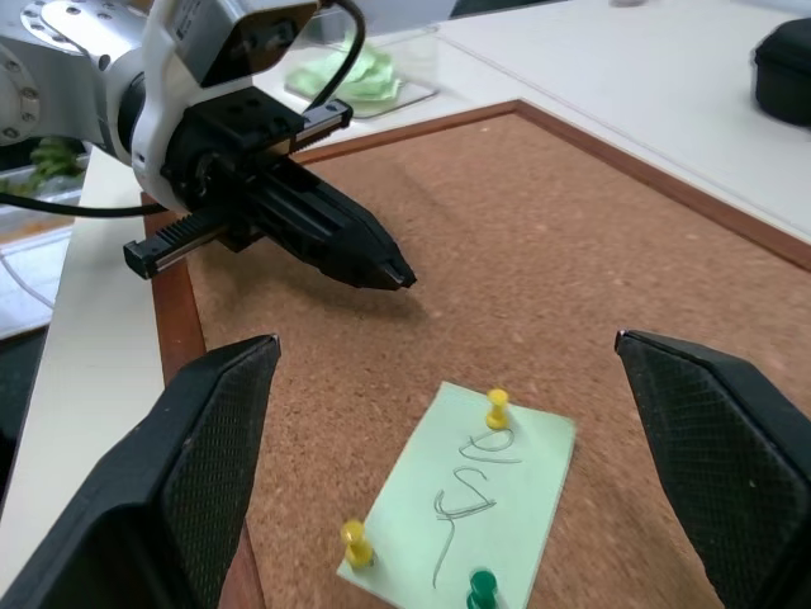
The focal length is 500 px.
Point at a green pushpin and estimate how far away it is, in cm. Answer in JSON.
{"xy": [483, 580], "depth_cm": 12.6}
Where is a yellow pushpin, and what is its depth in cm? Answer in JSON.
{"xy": [359, 555], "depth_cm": 13.6}
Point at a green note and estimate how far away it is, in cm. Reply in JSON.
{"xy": [465, 501], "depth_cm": 15.3}
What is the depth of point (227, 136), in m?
0.194
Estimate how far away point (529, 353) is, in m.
0.198
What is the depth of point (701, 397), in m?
0.075
